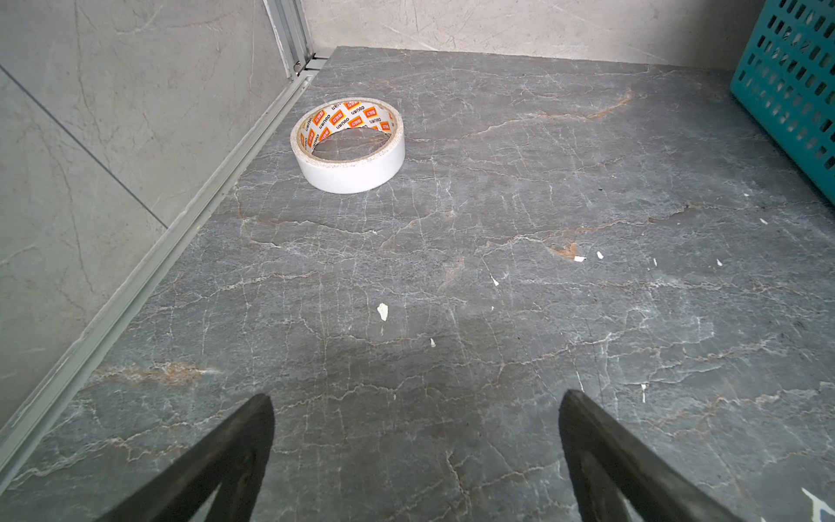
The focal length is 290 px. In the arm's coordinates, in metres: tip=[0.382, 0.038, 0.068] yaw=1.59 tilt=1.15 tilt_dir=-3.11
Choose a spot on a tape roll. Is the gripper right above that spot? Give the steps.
Tape roll: at (352, 176)
Where the gripper would land: (418, 447)
Gap right in the picture ≈ -0.050 m
Gap up in the picture ≈ 0.171 m
Picture right, in the arm's axes = (cos(yaw), sin(yaw)) = (cos(1.59), sin(1.59)) = (-0.019, 1.000)
Picture up, in the arm's axes = (-sin(yaw), cos(yaw)) = (-1.000, -0.019)
Move = gap right · picture right + gap up · picture up = -0.050 · (-0.019, 1.000) + 0.171 · (-1.000, -0.019) = (-0.170, -0.053) m
Target = tip + move = (0.382, 0.038) + (-0.170, -0.053) = (0.212, -0.015) m
Length of the move = √((-0.170)² + (-0.053)²) = 0.178 m
Lined up (within 0.02 m)? 0.178 ≥ 0.02, so no
